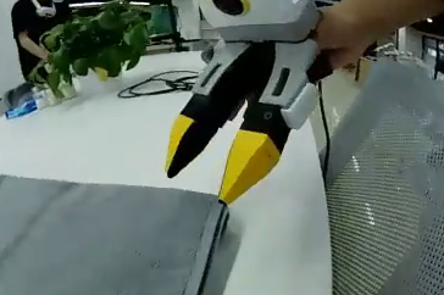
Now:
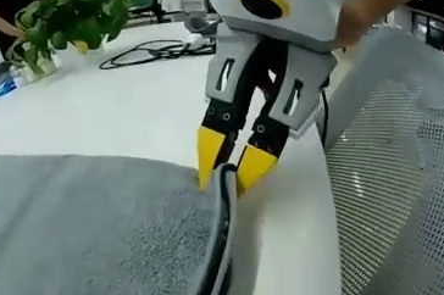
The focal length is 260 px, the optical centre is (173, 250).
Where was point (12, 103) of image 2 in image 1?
[32, 123]
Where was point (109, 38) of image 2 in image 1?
[128, 65]
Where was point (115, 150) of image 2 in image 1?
[127, 175]
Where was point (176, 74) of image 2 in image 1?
hidden
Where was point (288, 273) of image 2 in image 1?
[279, 290]
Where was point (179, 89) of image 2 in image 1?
hidden
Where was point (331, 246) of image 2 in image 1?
[323, 267]
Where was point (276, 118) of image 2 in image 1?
moved
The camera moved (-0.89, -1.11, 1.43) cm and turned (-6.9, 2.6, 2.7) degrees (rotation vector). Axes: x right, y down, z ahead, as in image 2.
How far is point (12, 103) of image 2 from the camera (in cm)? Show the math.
In image 1: (32, 123)
Lens distortion: too large to triangulate
Depth ≈ 51.8 cm
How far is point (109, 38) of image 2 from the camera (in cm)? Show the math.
In image 1: (128, 65)
Lens distortion: too large to triangulate
Depth ≈ 55.3 cm
